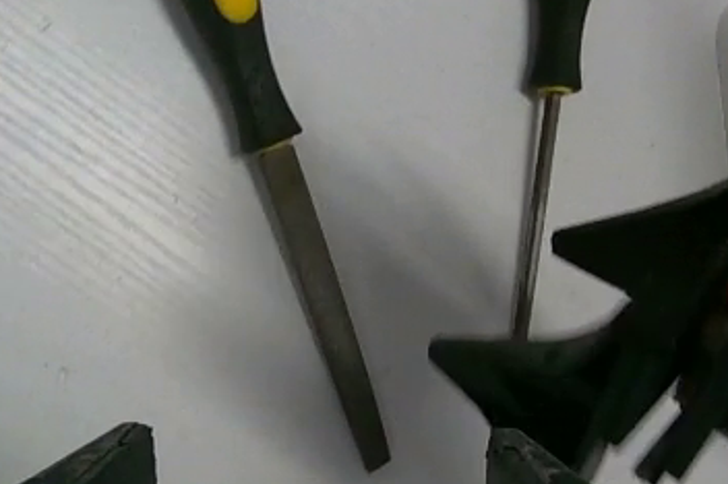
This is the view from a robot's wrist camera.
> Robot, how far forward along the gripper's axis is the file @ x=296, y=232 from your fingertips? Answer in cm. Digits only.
16.8
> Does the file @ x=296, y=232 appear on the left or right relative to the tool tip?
left
